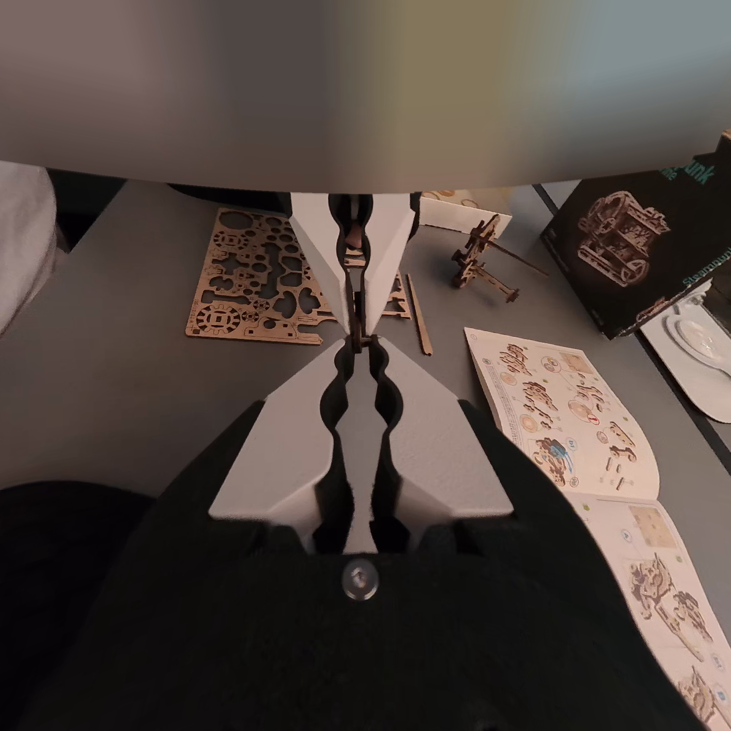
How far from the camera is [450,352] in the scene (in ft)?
0.922

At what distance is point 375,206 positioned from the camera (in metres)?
0.148

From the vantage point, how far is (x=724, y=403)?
33.7 centimetres

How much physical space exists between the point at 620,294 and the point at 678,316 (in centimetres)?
15.6

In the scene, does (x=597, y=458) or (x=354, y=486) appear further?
(x=597, y=458)

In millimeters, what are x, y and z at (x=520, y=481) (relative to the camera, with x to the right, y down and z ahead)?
(35, 27, 70)

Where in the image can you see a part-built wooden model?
(478, 257)

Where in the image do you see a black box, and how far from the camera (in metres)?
(632, 245), 0.329 metres

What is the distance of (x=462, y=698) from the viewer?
3.9 centimetres

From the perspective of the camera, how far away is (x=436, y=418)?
0.288 ft

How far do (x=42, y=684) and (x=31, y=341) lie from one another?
0.181 meters

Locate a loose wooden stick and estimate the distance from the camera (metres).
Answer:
(419,312), 0.295 metres

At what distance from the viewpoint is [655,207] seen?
12.19 inches

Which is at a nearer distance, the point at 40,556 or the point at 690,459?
the point at 40,556

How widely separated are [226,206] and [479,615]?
1.228ft

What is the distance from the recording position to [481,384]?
0.881 feet

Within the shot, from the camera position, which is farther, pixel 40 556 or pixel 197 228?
pixel 197 228

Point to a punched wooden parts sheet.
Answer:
(253,276)

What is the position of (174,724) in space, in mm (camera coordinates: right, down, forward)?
(-23, 44, 37)

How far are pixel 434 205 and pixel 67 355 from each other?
377 millimetres

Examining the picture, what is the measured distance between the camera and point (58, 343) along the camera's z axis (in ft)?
0.644
